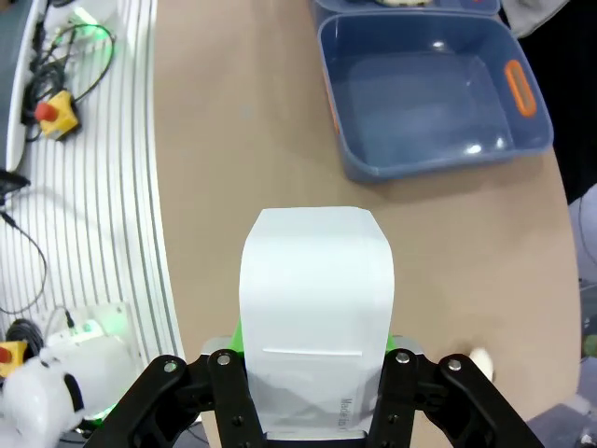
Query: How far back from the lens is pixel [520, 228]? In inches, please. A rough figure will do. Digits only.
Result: 16
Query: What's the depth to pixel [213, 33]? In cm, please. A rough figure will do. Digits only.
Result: 44
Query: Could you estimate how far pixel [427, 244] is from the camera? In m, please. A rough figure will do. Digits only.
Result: 0.40
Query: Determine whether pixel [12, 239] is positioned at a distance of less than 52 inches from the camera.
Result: Yes.
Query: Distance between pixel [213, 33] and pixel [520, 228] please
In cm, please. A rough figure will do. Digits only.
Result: 53
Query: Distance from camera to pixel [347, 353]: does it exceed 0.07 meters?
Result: Yes.
